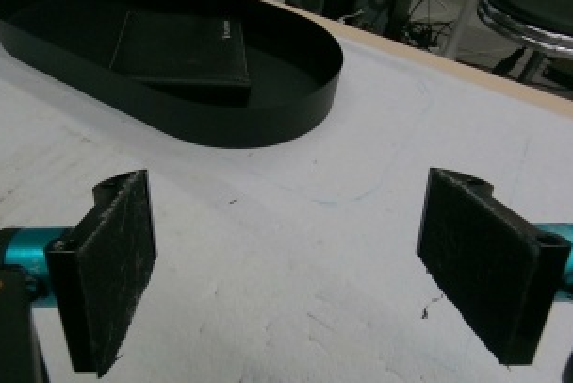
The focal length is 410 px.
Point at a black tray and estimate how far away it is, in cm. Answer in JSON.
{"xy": [55, 27], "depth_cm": 34.8}
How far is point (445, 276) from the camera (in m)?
0.100
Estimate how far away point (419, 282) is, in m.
0.197
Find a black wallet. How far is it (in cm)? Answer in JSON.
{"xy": [180, 51], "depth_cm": 30.0}
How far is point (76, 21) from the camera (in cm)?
35.7
